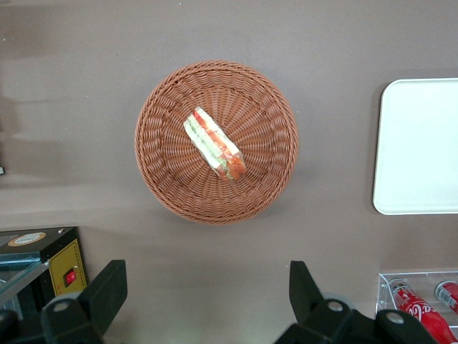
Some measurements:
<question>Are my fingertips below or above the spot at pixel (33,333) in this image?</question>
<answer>The fingertips appear above the spot at pixel (33,333) in the image.</answer>
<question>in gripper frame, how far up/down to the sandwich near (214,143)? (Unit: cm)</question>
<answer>The gripper should go 5.6 cm up.</answer>
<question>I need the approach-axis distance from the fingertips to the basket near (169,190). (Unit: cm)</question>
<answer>Around 37.0 cm to go.</answer>
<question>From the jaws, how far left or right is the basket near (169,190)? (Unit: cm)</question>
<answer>It comes to 10.4 cm left.</answer>
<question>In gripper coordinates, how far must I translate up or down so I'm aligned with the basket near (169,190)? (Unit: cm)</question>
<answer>The gripper should go 3.7 cm down.</answer>
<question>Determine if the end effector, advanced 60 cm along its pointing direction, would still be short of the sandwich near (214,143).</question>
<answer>no</answer>
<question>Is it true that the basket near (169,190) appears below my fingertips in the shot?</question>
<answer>No.</answer>
